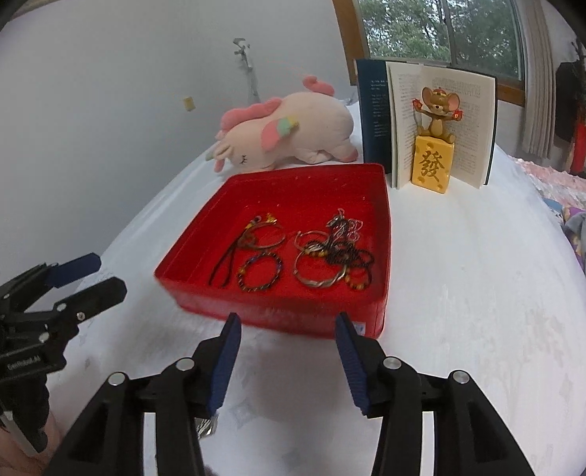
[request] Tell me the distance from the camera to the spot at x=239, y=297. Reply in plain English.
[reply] Around 20.4 cm.
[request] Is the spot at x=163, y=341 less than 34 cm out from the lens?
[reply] yep
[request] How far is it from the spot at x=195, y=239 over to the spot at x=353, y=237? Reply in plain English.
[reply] roughly 21.6 cm
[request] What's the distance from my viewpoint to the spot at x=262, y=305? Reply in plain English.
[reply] Somewhere near 20.2 cm.
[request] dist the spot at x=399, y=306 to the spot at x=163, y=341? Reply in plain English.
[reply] They're about 27.9 cm apart.
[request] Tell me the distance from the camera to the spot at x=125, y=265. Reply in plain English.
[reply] 40.6 cm or so.
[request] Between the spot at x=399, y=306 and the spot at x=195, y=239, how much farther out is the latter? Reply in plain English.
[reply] 9.6 cm.
